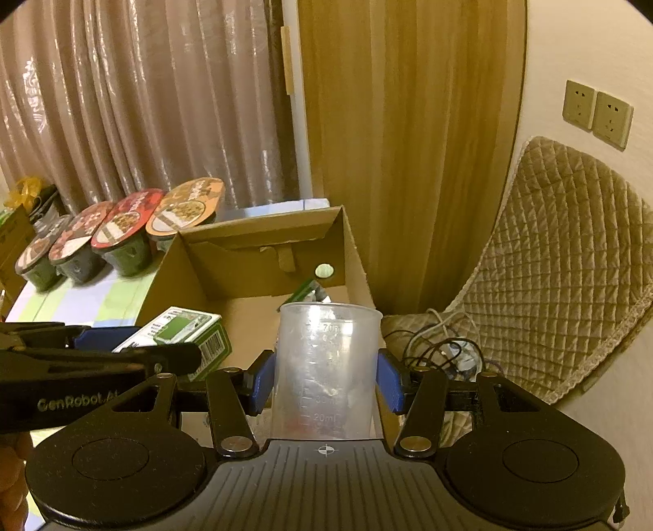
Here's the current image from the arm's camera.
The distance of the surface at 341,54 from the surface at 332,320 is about 52.5 centimetres.
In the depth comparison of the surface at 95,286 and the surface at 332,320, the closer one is the surface at 332,320.
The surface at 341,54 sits 43.7 centimetres from the camera.
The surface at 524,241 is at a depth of 54.6 centimetres.
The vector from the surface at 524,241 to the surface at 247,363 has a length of 58.3 centimetres.
